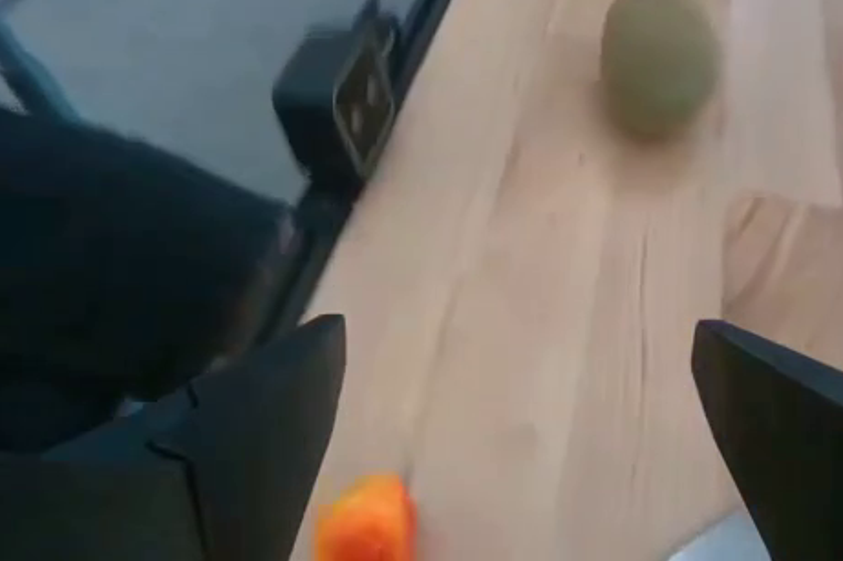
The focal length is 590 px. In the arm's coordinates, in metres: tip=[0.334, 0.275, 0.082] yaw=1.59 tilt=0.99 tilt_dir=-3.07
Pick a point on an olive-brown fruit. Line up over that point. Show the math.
Olive-brown fruit: at (659, 44)
Where the gripper would land: (531, 473)
Error right in the image ≈ 0.060 m
Error up in the image ≈ 0.152 m
Image right, in the arm's axes = (cos(yaw), sin(yaw)) = (cos(1.59), sin(1.59)) = (-0.019, 1.000)
Image up, in the arm's axes = (-sin(yaw), cos(yaw)) = (-1.000, -0.019)
Move = error right × image right + error up × image up = 0.060 × (-0.019, 1.000) + 0.152 × (-1.000, -0.019) = (-0.153, 0.057) m
Target = tip + move = (0.334, 0.275) + (-0.153, 0.057) = (0.181, 0.332) m
Distance to move = √((-0.153)² + 0.057²) = 0.163 m
Lined up before the move (within 0.02 m)? 0.163 ≥ 0.02, so no
